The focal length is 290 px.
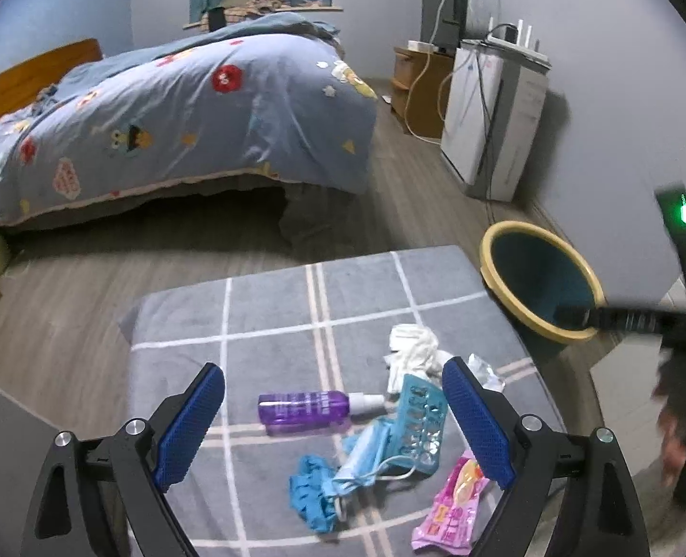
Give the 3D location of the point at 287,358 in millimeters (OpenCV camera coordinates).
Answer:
(-64, 92, 328)

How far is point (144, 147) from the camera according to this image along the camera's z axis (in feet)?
1.946

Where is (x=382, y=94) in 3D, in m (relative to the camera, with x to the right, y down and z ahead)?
(0.359, -1.619, 2.200)

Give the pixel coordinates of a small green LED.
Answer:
(683,214)

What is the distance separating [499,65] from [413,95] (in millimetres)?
716

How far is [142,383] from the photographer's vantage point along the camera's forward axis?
278 mm

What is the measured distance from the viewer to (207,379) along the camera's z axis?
93 millimetres

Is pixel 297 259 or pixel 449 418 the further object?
pixel 297 259

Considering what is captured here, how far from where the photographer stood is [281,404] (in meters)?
0.261

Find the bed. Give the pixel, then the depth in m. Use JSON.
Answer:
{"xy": [167, 113], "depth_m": 0.550}

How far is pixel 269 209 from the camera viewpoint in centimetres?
91.1

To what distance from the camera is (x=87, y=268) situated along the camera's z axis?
701 mm

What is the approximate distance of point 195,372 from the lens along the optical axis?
30.2 centimetres

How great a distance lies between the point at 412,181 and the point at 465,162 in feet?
0.764

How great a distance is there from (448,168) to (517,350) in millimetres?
1065

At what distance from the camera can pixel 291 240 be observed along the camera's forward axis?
80.1 centimetres

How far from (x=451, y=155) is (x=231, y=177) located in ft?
3.033

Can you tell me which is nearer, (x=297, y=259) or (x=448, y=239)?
(x=297, y=259)

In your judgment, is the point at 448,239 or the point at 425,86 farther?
the point at 425,86
